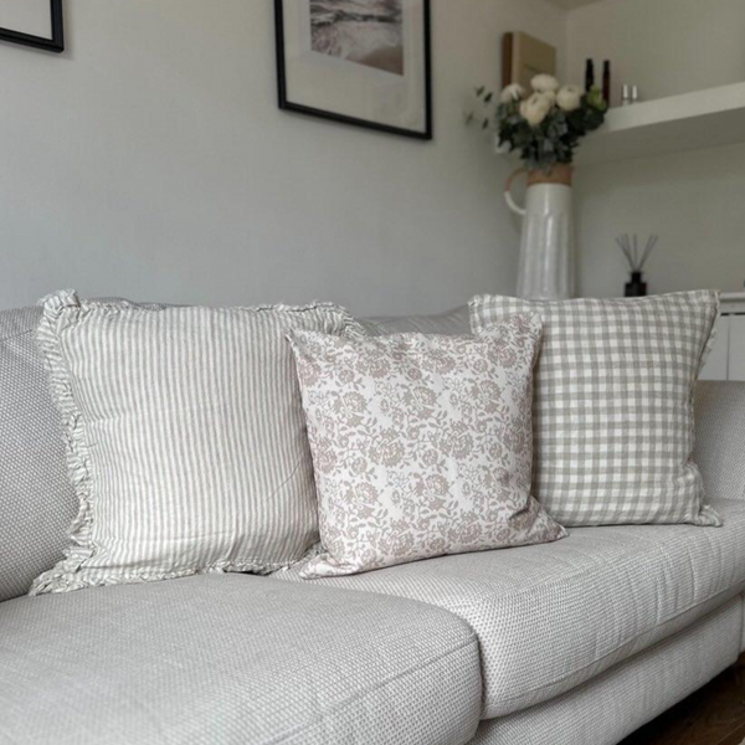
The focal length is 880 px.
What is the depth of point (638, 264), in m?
3.44
